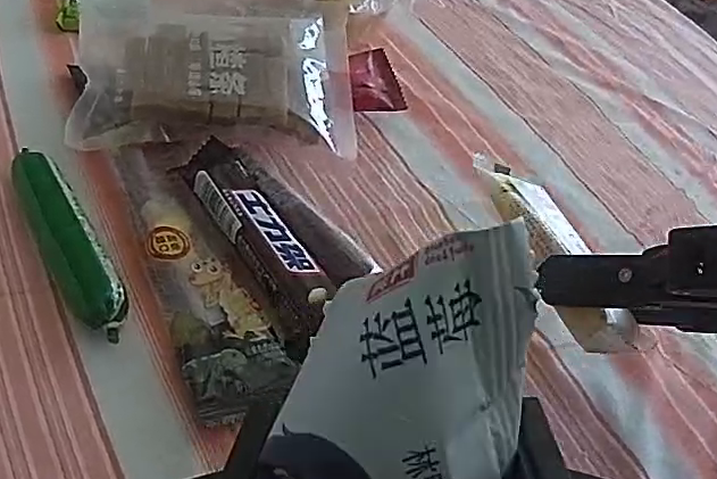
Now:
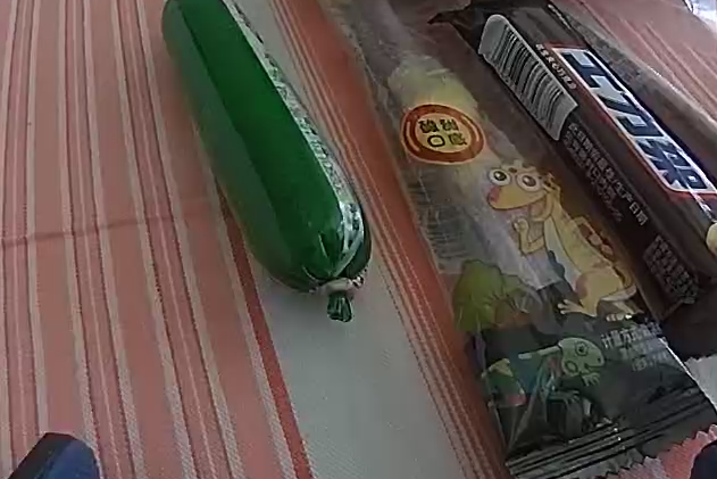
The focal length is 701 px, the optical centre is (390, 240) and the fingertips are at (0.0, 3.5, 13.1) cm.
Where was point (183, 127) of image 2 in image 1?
[26, 238]
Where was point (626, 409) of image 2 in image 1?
[259, 383]
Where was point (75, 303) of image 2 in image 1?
out of view
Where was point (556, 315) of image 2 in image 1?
[221, 338]
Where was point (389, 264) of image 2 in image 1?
[139, 315]
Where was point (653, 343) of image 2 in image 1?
[276, 352]
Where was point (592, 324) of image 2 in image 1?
[241, 343]
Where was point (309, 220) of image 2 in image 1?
[97, 293]
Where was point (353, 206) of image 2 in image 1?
[119, 285]
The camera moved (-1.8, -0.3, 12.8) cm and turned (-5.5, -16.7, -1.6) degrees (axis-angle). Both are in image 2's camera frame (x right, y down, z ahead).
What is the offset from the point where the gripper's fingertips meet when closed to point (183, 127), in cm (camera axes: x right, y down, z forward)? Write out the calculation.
In image 1: (26, 238)
Lens distortion: too large to triangulate
Estimated depth ≈ 16.4 cm
Right of the camera ≈ -5.0 cm
Down from the camera ≈ -2.7 cm
Offset = (right, down, depth) - fingertips = (-5.0, -2.7, 16.4) - (0.0, 3.5, 13.1) = (-5.0, -6.2, 3.3) cm
Between the fingers? no
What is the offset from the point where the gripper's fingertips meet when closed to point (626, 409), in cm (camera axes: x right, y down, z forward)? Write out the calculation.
In image 1: (259, 383)
Lens distortion: too large to triangulate
Estimated depth ≈ 12.0 cm
Right of the camera ≈ 4.3 cm
Down from the camera ≈ 3.1 cm
Offset = (right, down, depth) - fingertips = (4.3, 3.1, 12.0) - (0.0, 3.5, 13.1) = (4.3, -0.4, -1.1) cm
Between the fingers? maybe
